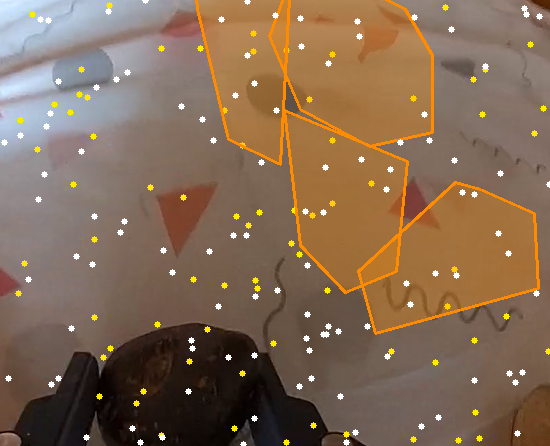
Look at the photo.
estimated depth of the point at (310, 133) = 197 mm
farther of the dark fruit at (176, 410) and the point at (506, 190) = the point at (506, 190)
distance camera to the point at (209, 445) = 91 mm
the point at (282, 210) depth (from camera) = 170 mm
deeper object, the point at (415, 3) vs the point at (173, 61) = the point at (415, 3)
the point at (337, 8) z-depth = 274 mm
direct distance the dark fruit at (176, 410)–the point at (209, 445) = 12 mm
